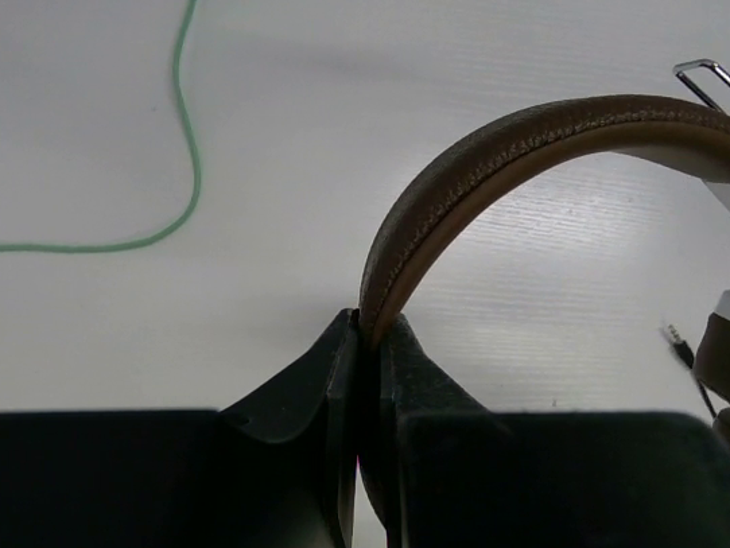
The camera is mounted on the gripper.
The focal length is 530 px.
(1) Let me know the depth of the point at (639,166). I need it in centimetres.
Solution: about 35.2 centimetres
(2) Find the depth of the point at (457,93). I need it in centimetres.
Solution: about 34.8 centimetres
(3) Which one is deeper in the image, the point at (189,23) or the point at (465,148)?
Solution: the point at (189,23)
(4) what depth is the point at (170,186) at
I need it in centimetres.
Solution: about 33.2 centimetres
